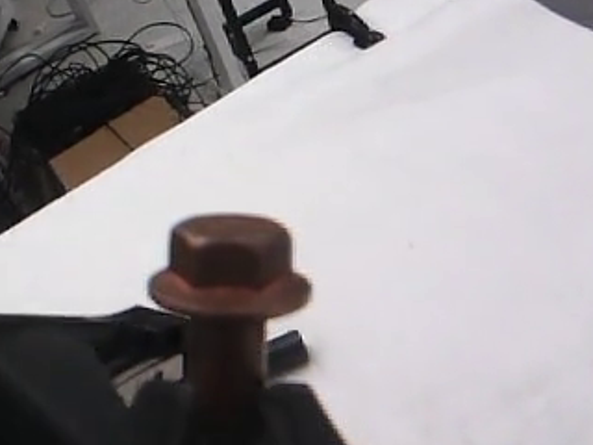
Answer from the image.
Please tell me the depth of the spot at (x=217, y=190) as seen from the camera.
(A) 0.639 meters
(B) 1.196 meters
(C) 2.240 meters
(A)
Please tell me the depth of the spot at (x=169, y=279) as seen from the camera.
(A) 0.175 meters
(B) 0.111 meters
(B)
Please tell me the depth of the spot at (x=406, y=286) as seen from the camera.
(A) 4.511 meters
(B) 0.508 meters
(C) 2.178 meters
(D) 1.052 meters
(B)
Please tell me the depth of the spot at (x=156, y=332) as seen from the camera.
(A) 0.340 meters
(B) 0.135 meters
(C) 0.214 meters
(C)
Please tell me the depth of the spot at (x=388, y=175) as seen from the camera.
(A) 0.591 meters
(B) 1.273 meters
(A)
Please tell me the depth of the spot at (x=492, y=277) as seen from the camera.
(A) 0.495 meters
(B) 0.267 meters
(A)
